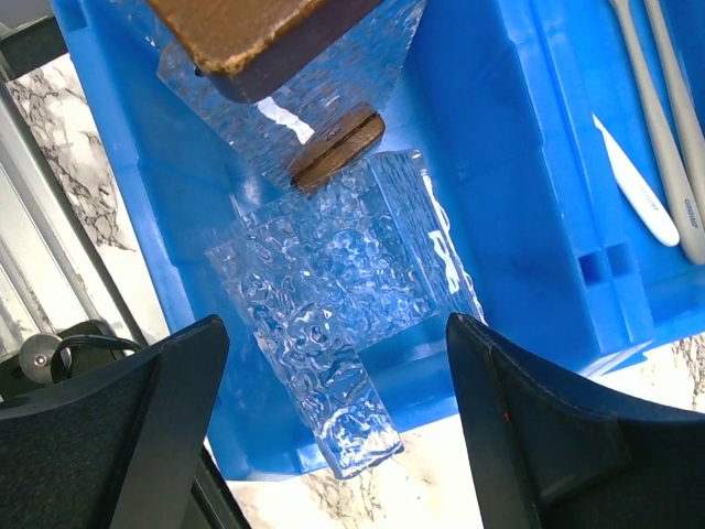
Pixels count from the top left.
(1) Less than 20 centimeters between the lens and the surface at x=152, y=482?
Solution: Yep
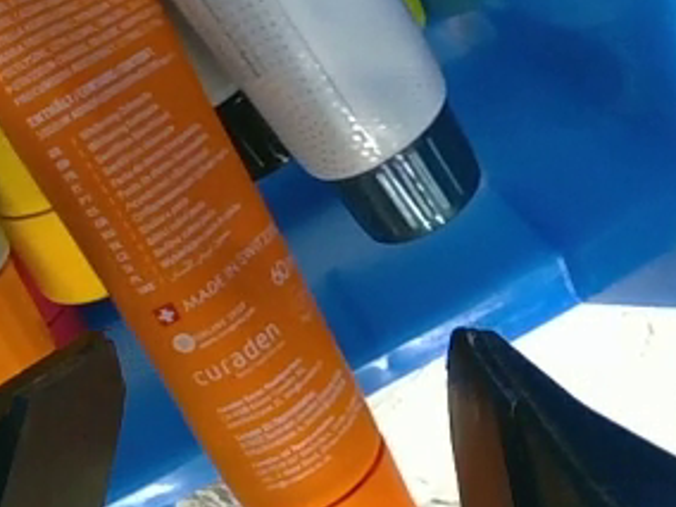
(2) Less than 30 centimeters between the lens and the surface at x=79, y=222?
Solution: Yep
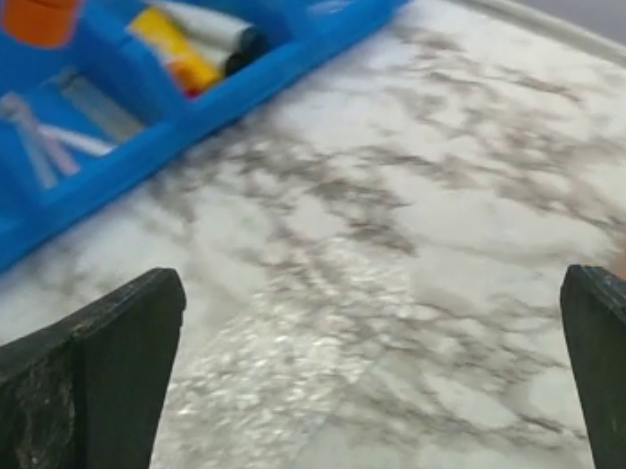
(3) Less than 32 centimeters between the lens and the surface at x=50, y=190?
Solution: Nope
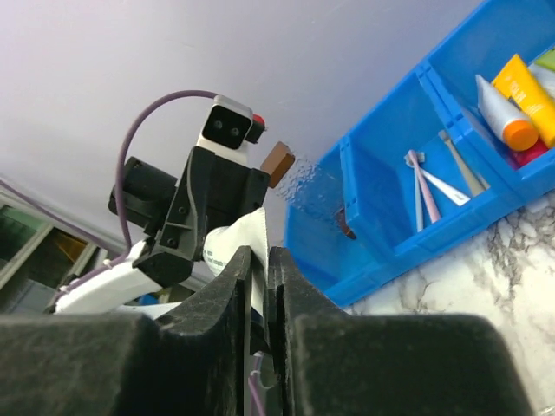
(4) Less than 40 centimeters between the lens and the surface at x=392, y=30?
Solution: Nope
